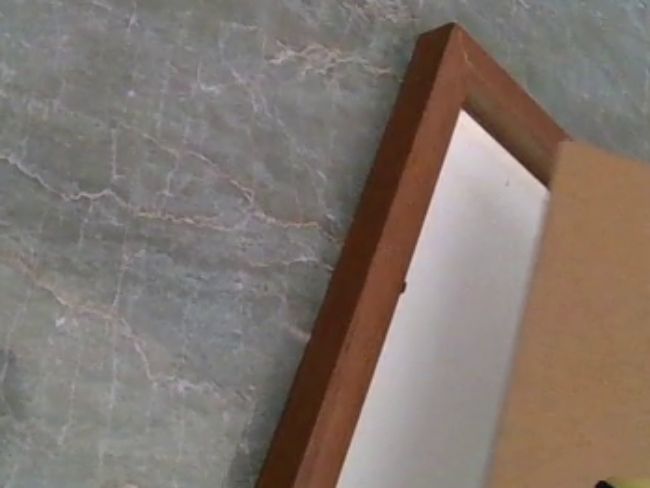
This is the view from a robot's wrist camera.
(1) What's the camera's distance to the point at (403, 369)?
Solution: roughly 0.249 m
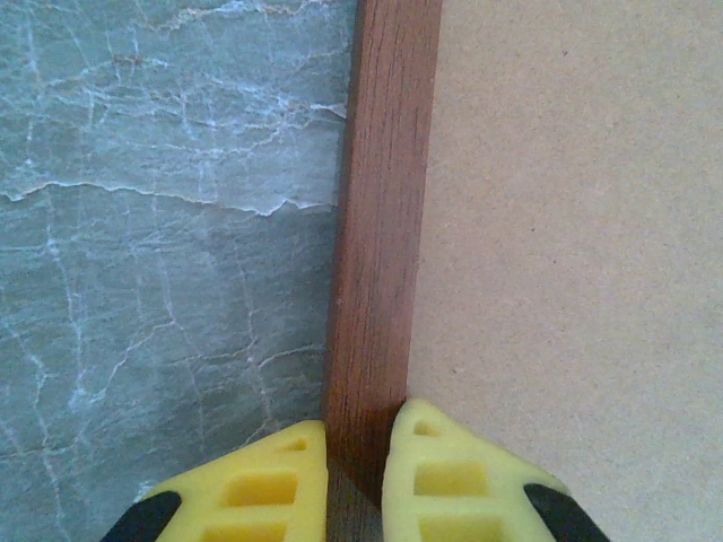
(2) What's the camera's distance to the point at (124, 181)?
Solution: roughly 0.091 m
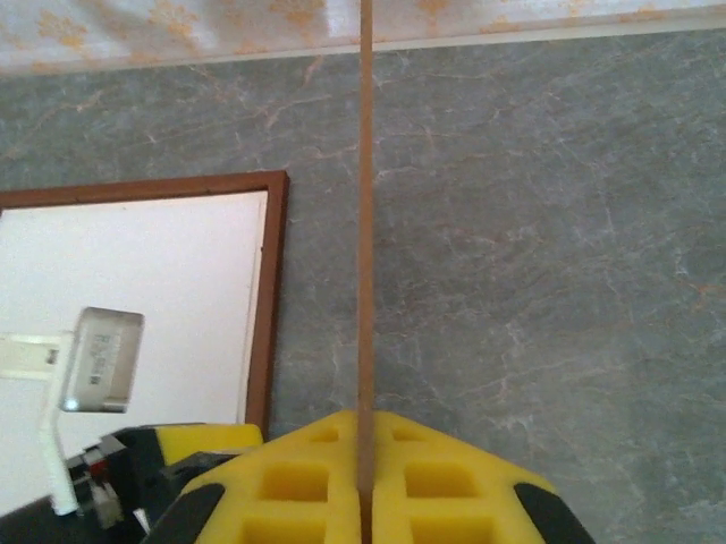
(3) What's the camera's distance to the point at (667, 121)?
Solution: roughly 0.394 m
